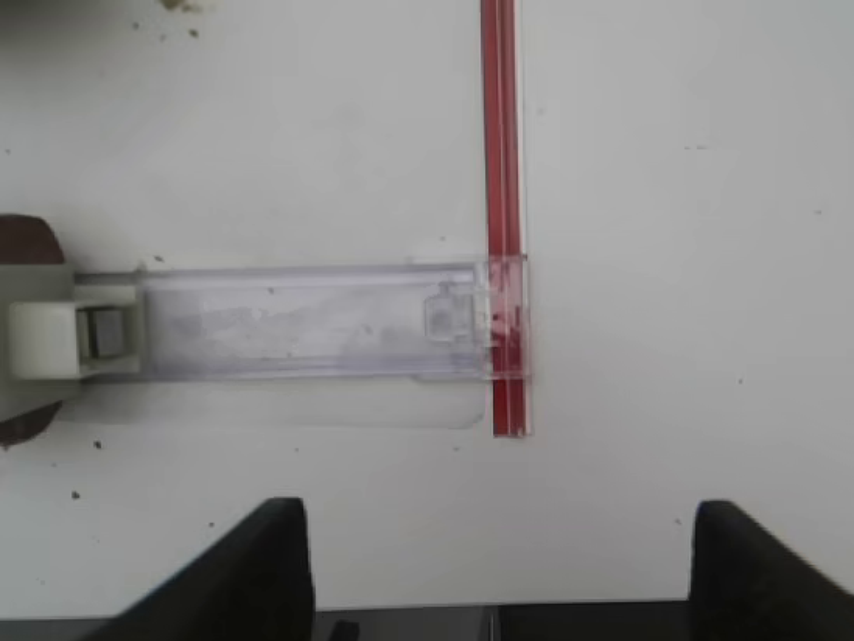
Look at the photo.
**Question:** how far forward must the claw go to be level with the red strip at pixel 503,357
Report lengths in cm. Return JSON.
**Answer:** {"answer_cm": 12.1}

